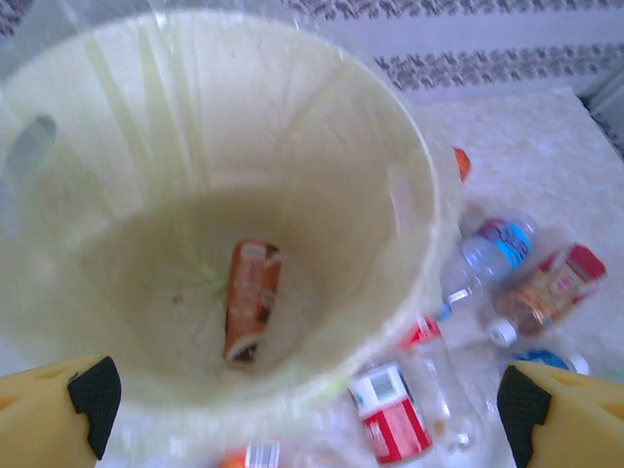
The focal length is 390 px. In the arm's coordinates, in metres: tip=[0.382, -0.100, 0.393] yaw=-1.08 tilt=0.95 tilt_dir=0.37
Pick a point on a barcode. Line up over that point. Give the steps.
Barcode: pixel (265, 453)
Where the gripper would land: (277, 403)
Offset right in the image ≈ 0.013 m, ignoring height (the point only appears left of the landing spot because of the viewpoint)
Offset up in the image ≈ -0.026 m
Image right, in the arm's axes = (cos(yaw), sin(yaw)) = (cos(-1.08), sin(-1.08)) = (0.471, -0.882)
Image up, in the arm's axes = (-sin(yaw), cos(yaw)) = (0.882, 0.471)
Move = offset right × image right + offset up × image up = 0.013 × (0.471, -0.882) + (-0.026) × (0.882, 0.471) = (-0.017, -0.024) m
Goal = tip + move = (0.382, -0.100) + (-0.017, -0.024) = (0.365, -0.124) m
Distance to move = √((-0.017)² + (-0.024)²) = 0.029 m
Lined up before the move (within 0.02 m)? 0.029 ≥ 0.02, so no
